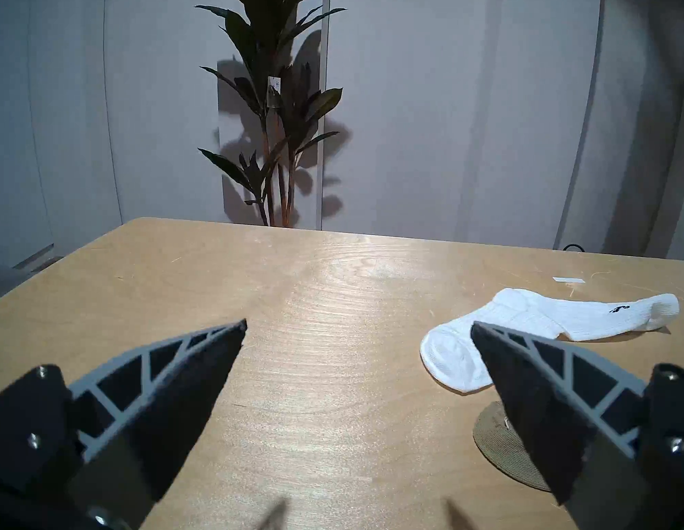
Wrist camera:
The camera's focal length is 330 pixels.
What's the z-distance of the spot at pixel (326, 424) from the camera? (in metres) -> 0.222m or so.
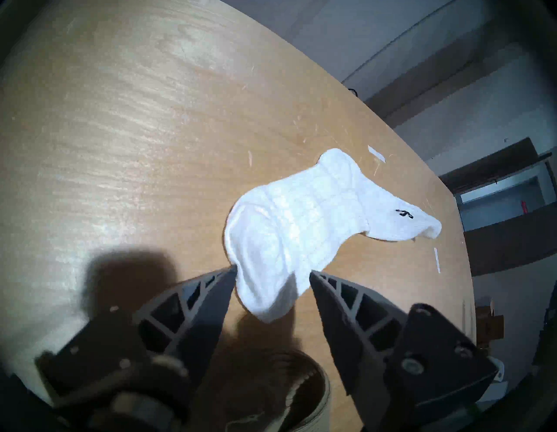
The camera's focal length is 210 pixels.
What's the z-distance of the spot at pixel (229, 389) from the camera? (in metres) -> 0.096m or so.
